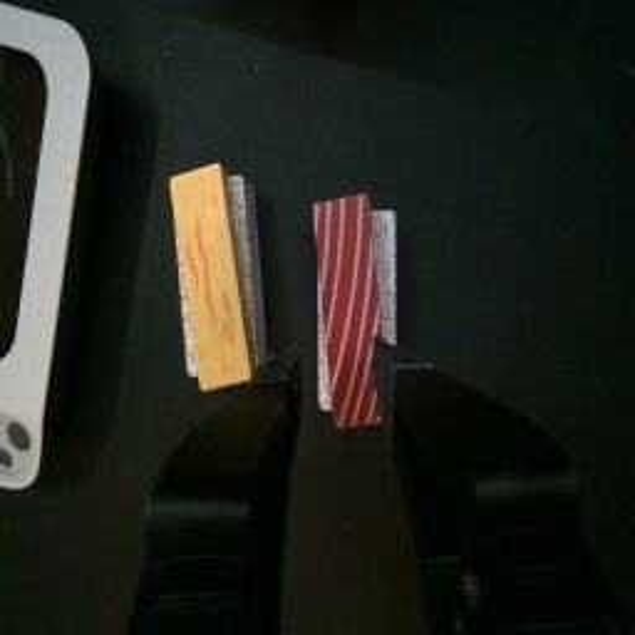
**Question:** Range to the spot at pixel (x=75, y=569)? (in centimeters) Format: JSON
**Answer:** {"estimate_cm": 22.8}

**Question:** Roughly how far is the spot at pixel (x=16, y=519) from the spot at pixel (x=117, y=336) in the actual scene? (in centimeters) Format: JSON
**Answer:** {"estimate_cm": 11.0}

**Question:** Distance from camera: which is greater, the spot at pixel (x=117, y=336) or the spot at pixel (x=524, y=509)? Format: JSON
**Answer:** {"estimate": "spot at pixel (x=117, y=336)"}

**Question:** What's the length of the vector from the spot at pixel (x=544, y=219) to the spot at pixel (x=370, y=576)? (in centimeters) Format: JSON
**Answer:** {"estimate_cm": 15.8}

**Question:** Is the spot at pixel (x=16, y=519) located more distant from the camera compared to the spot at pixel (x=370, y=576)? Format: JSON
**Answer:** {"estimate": true}

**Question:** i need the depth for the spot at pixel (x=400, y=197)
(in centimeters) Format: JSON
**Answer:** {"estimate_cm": 19.2}

